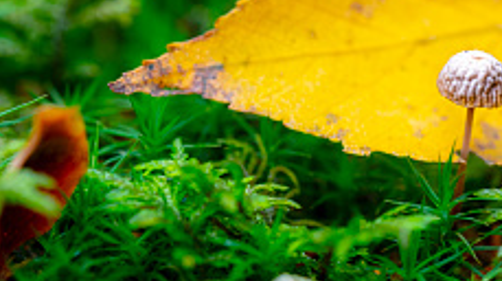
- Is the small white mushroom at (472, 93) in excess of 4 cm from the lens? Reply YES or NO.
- YES
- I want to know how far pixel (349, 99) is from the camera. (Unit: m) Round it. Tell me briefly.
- Pixel (349, 99) has a depth from the camera of 0.10 m.
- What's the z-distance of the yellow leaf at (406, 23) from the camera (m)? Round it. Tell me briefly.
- The camera is separated from the yellow leaf at (406, 23) by 0.11 m.
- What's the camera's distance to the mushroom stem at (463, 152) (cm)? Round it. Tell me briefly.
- In this image, the depth of the mushroom stem at (463, 152) is roughly 10 cm.
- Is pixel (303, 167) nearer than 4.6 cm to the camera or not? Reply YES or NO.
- NO
